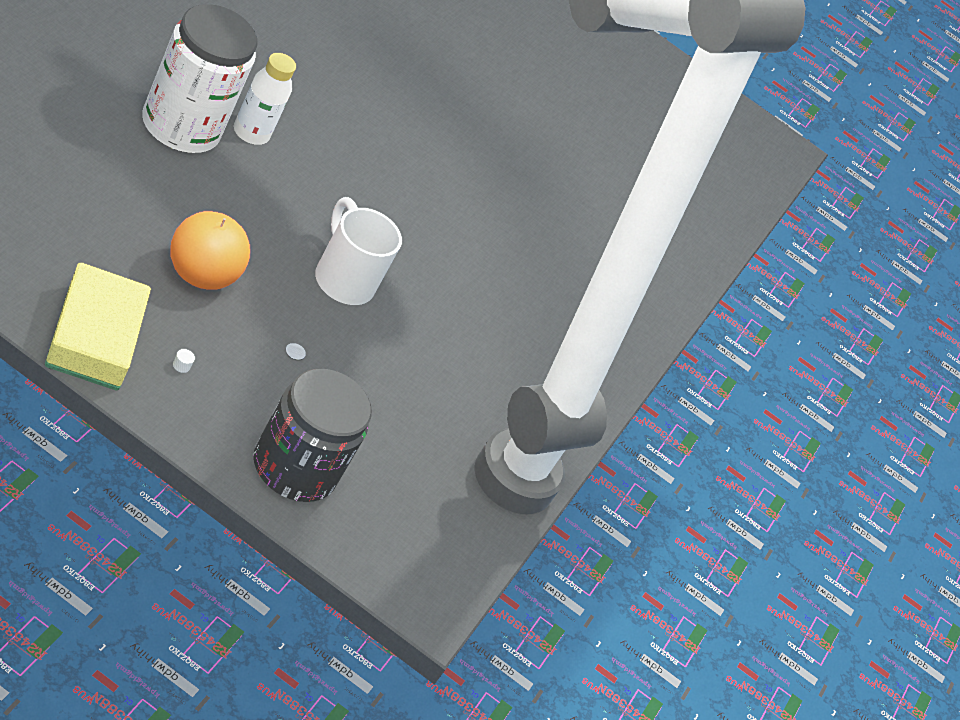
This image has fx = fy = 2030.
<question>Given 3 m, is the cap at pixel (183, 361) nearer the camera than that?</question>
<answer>Yes.</answer>
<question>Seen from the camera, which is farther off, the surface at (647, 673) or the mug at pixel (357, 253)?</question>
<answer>The surface at (647, 673).</answer>
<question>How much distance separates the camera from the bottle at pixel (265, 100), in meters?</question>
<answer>2.18 m.</answer>
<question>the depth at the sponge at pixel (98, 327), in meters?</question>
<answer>1.91 m.</answer>
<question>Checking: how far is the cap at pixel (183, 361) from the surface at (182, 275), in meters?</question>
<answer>0.11 m.</answer>
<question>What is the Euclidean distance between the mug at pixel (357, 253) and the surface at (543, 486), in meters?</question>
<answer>0.31 m.</answer>
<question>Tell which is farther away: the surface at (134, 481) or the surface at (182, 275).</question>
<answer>The surface at (134, 481).</answer>
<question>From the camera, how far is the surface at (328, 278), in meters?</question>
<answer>2.11 m.</answer>
